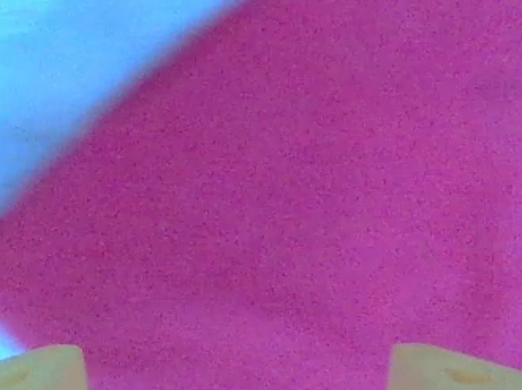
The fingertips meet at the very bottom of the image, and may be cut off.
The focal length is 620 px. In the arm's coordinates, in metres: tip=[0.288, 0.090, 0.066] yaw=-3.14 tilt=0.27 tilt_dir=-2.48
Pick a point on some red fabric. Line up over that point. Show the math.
Red fabric: at (464, 136)
Going straight down, the gripper lands at: (189, 244)
Error right in the image ≈ 0.062 m
Error up in the image ≈ 0.022 m
Image right, in the arm's axes = (cos(yaw), sin(yaw)) = (cos(-3.14), sin(-3.14)) = (-1.000, -0.002)
Image up, in the arm's axes = (-sin(yaw), cos(yaw)) = (0.002, -1.000)
Move = error right × image right + error up × image up = 0.062 × (-1.000, -0.002) + 0.022 × (0.002, -1.000) = (-0.062, -0.022) m
Target = tip + move = (0.288, 0.090) + (-0.062, -0.022) = (0.226, 0.068) m
Distance to move = √((-0.062)² + (-0.022)²) = 0.066 m
Lined up before the move (within 0.02 m)? 0.066 ≥ 0.02, so no
